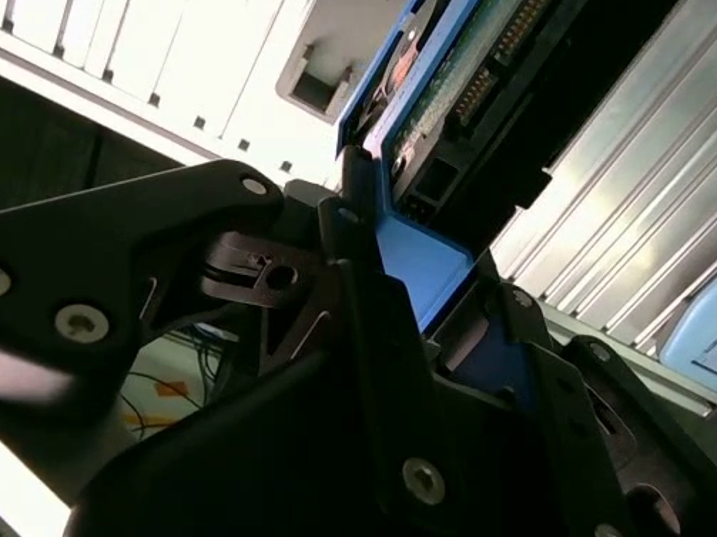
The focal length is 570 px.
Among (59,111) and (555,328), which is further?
(59,111)

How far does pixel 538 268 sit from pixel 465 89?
17.27 inches

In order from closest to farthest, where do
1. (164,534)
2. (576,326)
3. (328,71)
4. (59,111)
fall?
(164,534), (328,71), (576,326), (59,111)

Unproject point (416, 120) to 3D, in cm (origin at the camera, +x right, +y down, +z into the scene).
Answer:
(1.5, -3.9, 14.6)

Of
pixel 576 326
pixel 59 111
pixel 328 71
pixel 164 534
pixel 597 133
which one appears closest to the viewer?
pixel 164 534

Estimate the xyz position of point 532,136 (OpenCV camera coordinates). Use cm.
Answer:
(3.8, -2.9, 12.3)

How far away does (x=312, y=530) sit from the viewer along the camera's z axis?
6.3 centimetres

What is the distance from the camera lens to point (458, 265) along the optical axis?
0.14 metres

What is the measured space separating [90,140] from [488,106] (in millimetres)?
1378

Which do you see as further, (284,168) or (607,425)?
(284,168)

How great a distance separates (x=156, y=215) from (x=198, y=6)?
38.8cm

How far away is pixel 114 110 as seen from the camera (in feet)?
1.53

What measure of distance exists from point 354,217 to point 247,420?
2.30 inches

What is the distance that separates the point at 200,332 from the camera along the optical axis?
137.8 cm

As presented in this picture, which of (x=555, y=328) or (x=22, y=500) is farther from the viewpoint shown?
(x=555, y=328)

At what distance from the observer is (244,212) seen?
0.339 ft

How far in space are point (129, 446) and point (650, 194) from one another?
0.52 metres

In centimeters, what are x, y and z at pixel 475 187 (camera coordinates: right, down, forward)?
(2.7, -1.9, 13.1)

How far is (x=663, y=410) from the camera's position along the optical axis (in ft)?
0.38

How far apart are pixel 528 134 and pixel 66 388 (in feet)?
0.33

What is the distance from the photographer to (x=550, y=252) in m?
0.53

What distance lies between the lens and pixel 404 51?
0.658 ft

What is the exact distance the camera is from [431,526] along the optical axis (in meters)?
0.07
